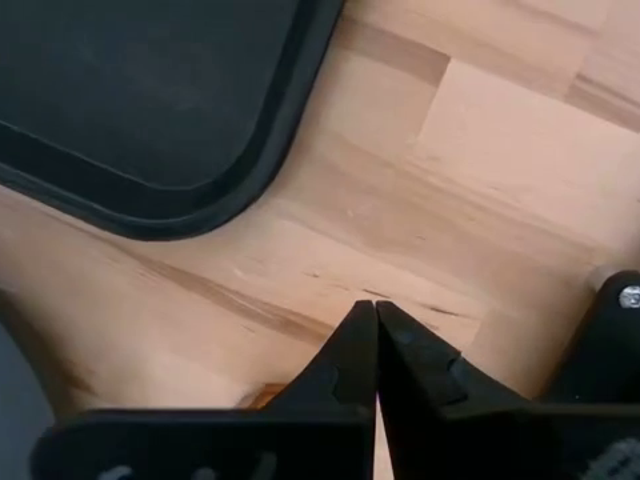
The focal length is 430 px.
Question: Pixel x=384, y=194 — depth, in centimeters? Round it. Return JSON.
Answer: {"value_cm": 20}

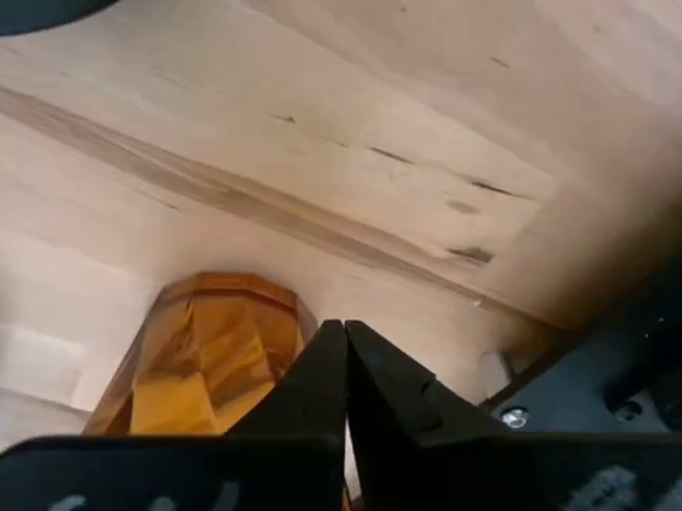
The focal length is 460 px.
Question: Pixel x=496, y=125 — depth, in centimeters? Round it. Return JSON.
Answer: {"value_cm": 13}

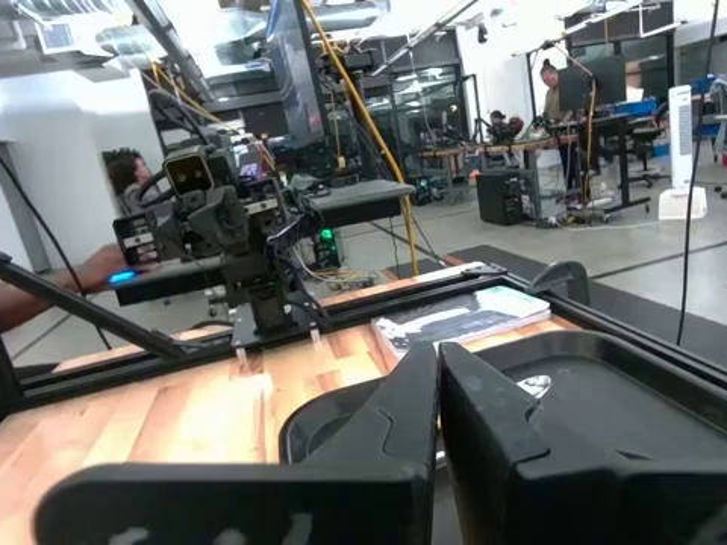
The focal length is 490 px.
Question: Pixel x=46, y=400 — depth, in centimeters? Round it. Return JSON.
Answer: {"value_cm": 67}

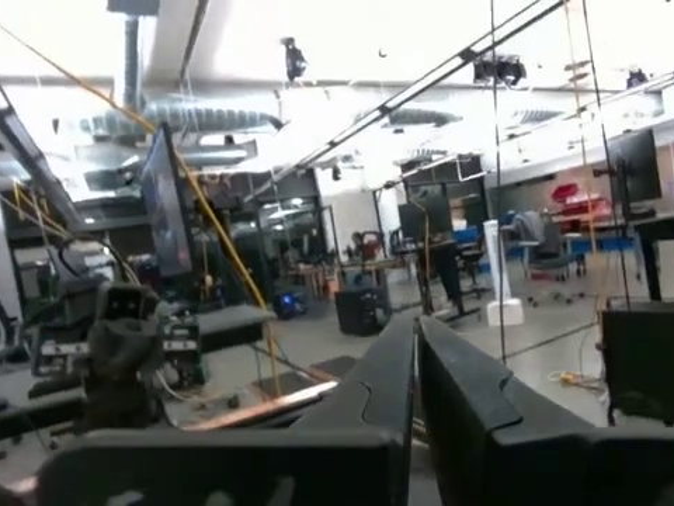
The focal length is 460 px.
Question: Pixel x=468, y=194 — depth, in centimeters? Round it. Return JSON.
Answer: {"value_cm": 507}

